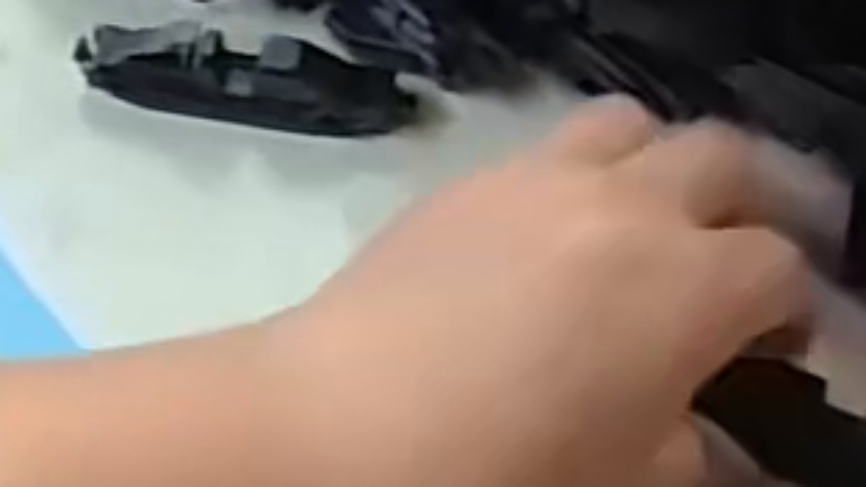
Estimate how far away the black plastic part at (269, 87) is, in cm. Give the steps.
Edges: (75, 53), (421, 104)
Physical size ≈ 8.5 cm
Size in the image = √((421 − 75)² + (104 − 53)²) = 350 px
Focal length ≈ 1540 px
Distance = focal length × physical size / size in the image = 1540 × 8.5 / 350 = 37.4 cm
